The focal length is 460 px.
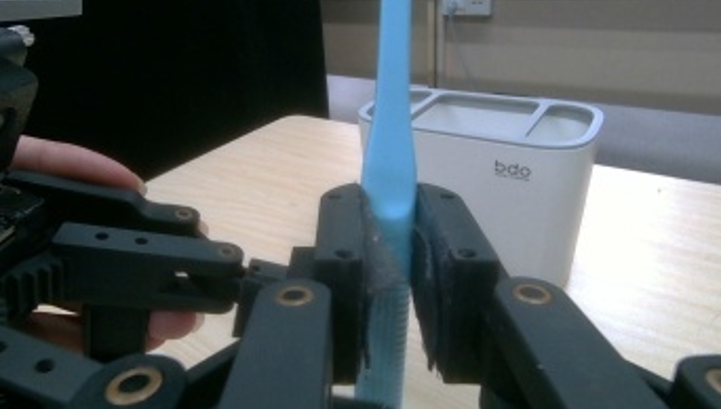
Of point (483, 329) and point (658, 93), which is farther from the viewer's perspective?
point (658, 93)

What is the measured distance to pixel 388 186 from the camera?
0.084m

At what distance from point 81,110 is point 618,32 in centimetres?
144.4

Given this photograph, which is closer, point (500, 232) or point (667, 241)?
point (500, 232)

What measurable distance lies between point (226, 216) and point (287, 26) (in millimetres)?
1104

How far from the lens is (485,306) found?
0.074 meters

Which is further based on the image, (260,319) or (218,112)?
(218,112)

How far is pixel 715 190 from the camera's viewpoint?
0.407 metres

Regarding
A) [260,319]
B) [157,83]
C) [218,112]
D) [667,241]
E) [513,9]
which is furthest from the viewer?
[513,9]

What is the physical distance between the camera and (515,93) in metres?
1.634

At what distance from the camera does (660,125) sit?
2.115 metres

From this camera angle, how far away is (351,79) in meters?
1.969

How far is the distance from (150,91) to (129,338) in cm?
106.1

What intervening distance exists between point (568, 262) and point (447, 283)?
254mm

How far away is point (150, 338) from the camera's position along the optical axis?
0.479 ft

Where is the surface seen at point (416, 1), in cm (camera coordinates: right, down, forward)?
(20.2, -74.1, 165.1)

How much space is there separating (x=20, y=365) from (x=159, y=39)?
1.142 meters

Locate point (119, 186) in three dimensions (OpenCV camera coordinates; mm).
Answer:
(-78, -6, 146)

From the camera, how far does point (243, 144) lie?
1.896 feet

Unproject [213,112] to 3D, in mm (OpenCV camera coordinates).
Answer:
(-405, -254, 1246)

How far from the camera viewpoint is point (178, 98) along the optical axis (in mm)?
1131

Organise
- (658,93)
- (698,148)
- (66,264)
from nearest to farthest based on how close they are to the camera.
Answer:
(66,264) → (658,93) → (698,148)

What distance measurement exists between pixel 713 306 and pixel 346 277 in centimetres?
31.4
